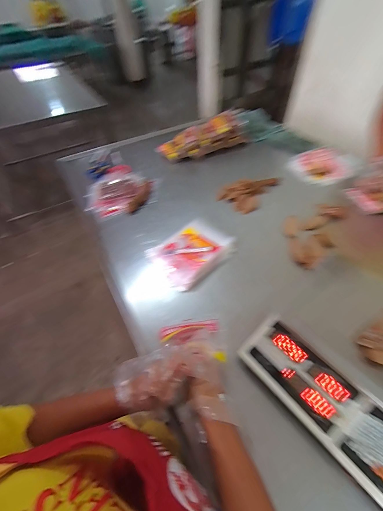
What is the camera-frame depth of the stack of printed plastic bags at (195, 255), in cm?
63.2
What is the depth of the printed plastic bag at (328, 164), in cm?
92.7
